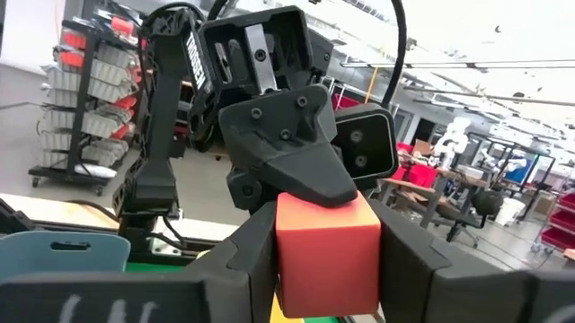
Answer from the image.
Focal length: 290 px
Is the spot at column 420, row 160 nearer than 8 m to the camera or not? yes
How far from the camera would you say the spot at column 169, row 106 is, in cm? 46.0 cm.
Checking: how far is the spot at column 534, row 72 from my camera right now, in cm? Maybe 425.2 cm.
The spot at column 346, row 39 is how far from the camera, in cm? 469.0 cm, roughly.
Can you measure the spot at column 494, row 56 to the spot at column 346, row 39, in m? It comes to 2.197 m.
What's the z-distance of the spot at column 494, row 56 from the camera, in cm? 425.0 cm, roughly.
